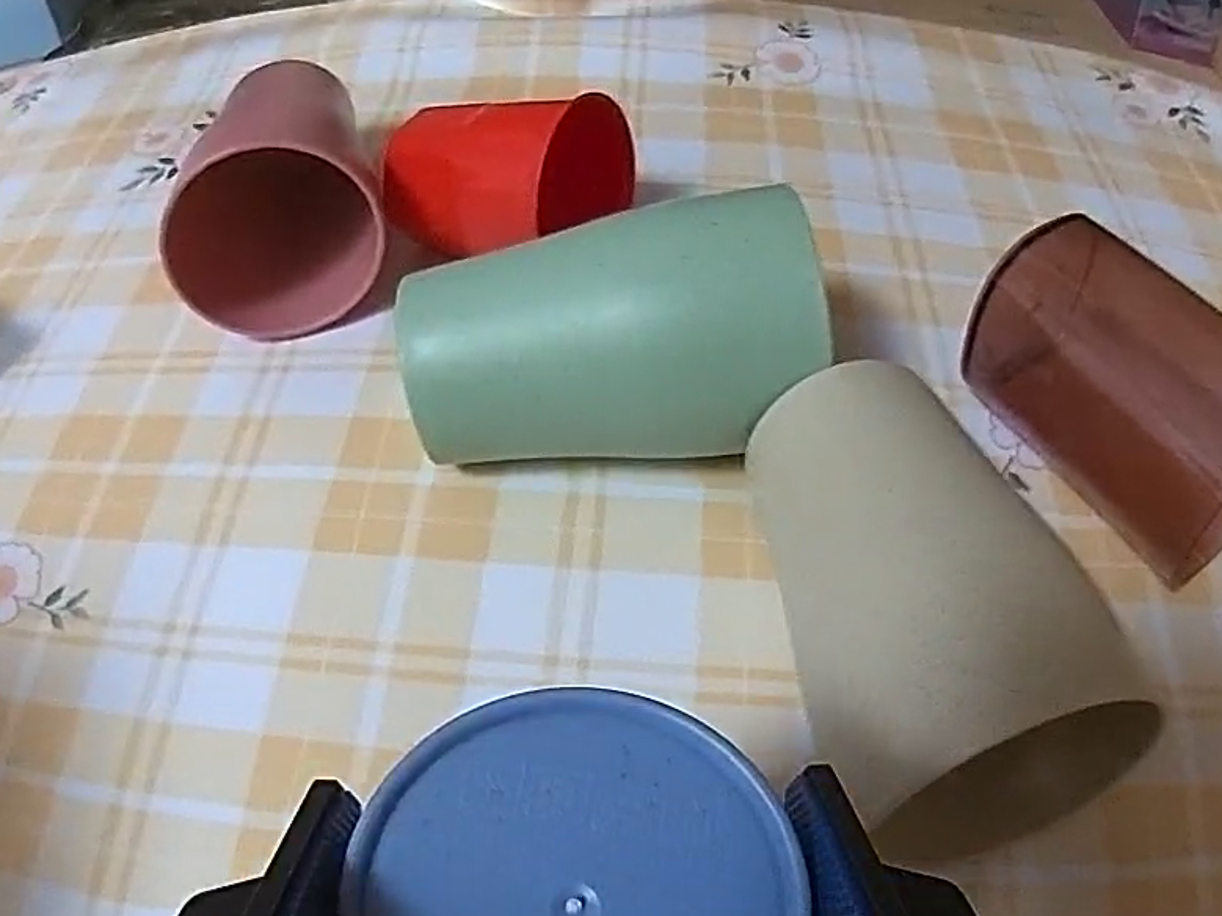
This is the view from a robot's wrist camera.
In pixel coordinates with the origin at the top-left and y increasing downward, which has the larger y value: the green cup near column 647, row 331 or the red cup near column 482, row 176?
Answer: the green cup
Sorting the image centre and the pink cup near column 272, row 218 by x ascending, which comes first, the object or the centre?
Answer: the object
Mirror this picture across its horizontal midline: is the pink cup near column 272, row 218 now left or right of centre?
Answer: left
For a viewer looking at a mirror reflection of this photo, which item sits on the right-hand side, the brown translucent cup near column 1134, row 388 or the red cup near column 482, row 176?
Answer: the red cup
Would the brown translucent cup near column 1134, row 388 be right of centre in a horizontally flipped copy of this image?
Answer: no
